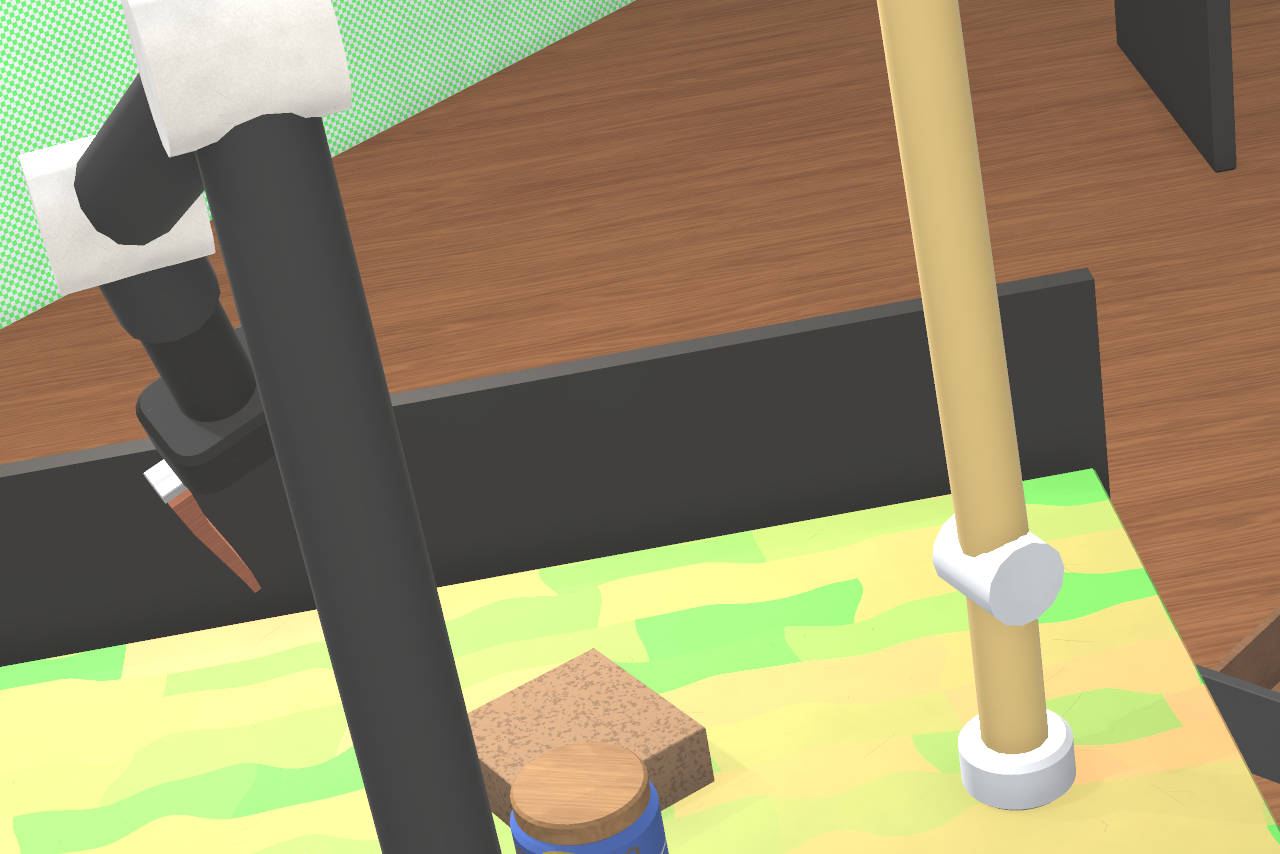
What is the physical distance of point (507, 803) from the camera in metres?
1.612

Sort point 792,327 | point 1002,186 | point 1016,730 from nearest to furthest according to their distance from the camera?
point 1016,730
point 792,327
point 1002,186

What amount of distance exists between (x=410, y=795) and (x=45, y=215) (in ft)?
0.943

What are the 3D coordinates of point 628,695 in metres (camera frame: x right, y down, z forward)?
(-0.008, 0.176, 1.658)

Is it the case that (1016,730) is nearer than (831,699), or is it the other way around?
(1016,730)

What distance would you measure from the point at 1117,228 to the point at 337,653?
278.0 centimetres

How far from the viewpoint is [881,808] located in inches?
62.45

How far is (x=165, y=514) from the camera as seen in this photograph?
1.843 meters

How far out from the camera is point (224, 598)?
188.1 cm

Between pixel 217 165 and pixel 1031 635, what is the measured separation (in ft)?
2.439

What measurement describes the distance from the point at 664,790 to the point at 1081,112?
8.581ft

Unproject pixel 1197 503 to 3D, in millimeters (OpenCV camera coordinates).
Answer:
(658, 90, 2985)

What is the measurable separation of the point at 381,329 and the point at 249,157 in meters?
2.818

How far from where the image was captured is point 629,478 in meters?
1.865

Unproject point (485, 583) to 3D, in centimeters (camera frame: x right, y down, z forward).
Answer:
(-11.5, 11.7, 188.9)

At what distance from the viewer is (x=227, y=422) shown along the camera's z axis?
120.6 centimetres

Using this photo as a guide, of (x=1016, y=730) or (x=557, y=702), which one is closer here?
(x=1016, y=730)

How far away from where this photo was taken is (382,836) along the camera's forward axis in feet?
3.458

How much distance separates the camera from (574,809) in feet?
4.577

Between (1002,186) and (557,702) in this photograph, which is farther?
(1002,186)

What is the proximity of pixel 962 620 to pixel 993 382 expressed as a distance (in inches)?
14.16

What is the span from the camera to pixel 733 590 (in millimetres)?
1829

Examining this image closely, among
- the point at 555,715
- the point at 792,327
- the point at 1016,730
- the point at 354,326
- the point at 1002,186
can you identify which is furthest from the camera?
the point at 1002,186
